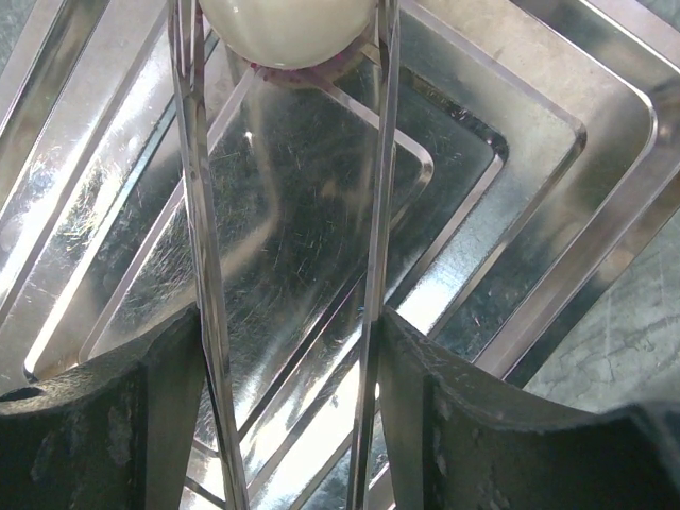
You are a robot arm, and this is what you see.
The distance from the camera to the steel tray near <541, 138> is 194 mm.
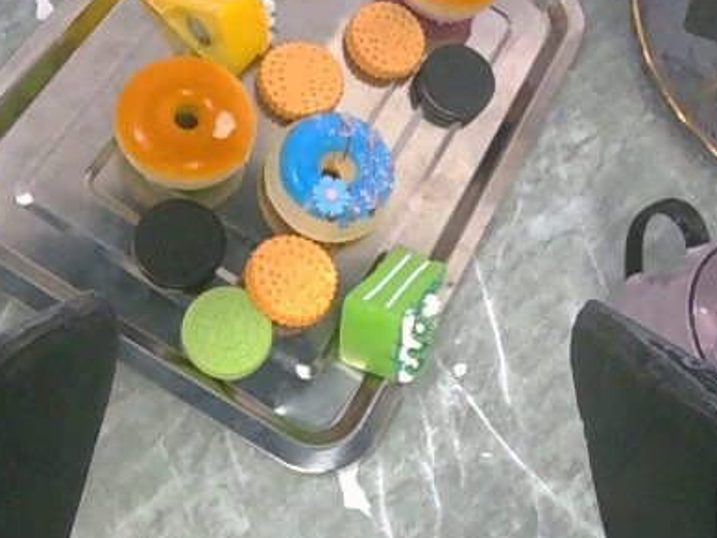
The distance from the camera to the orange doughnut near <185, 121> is 405 mm.
